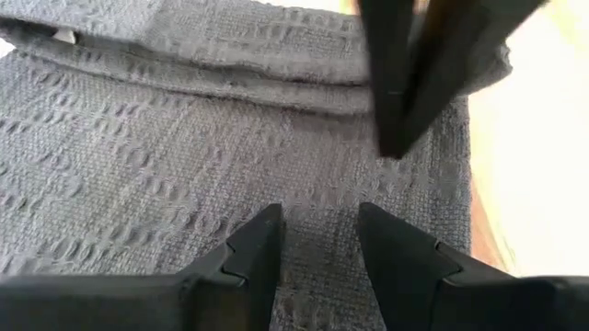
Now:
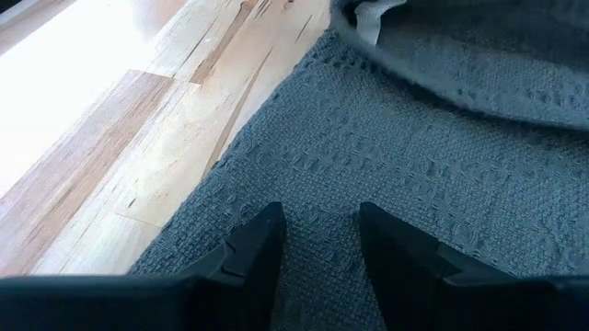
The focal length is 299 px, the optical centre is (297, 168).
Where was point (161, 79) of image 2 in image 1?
out of view
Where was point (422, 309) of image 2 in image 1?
on the gripper
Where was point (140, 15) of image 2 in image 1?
out of view
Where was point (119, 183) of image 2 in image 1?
out of view
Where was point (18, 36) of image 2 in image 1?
out of view
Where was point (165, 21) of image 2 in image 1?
out of view
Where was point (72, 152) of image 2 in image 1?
out of view
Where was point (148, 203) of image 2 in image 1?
out of view
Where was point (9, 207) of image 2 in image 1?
out of view
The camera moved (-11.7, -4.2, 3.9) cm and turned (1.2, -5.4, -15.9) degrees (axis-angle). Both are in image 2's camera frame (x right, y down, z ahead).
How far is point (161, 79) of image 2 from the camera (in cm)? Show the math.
Match in image 1: out of view, so can't triangulate
Estimated depth ≈ 15.3 cm
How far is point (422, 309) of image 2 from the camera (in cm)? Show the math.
Match in image 1: it moves with the camera, so can't triangulate
Estimated depth ≈ 6.5 cm
